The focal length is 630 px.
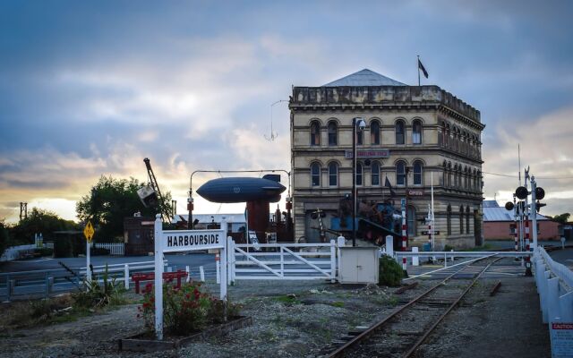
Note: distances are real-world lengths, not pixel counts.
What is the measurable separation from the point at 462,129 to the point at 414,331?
48429 mm

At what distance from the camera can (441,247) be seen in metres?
51.5

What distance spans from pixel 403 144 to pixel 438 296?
110ft

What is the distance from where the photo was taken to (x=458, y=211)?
183 feet

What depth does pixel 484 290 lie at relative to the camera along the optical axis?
21172 mm

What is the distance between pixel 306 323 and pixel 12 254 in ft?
163

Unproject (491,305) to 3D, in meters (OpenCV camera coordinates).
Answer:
(5.55, 3.44, 17.08)

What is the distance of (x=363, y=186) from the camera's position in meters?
51.8

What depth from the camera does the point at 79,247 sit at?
5750cm

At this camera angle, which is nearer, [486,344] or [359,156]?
[486,344]

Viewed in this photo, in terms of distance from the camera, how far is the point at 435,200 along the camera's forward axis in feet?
170

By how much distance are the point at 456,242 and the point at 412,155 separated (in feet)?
29.8

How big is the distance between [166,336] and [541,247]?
48.2ft

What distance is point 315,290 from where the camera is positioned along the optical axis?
797 inches

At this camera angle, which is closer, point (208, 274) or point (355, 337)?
point (355, 337)

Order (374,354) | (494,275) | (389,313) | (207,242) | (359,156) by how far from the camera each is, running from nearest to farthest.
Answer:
(374,354), (207,242), (389,313), (494,275), (359,156)

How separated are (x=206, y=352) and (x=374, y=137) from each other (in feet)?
141

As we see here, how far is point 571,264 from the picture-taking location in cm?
3278

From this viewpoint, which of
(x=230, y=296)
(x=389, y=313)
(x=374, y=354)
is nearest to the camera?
(x=374, y=354)

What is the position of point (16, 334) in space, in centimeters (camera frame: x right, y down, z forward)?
(-572, 329, 1335)

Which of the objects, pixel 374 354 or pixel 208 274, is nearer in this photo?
pixel 374 354

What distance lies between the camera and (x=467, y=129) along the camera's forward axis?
60344 mm

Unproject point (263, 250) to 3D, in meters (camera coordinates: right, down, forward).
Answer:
(-1.94, 6.04, 53.41)
